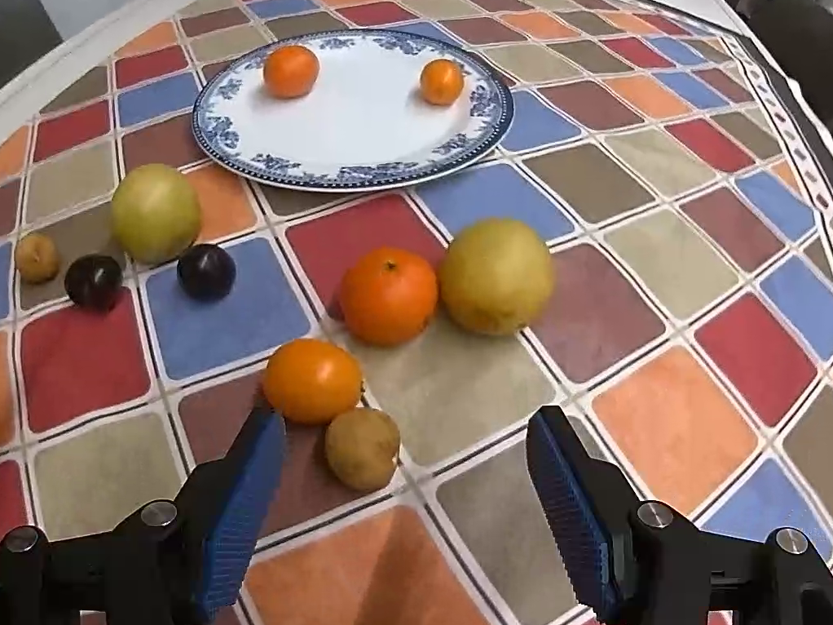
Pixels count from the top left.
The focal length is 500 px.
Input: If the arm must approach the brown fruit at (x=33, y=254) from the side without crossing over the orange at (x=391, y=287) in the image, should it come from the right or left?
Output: Left
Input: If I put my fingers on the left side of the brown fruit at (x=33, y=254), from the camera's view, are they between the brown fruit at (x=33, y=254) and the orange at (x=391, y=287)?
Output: No
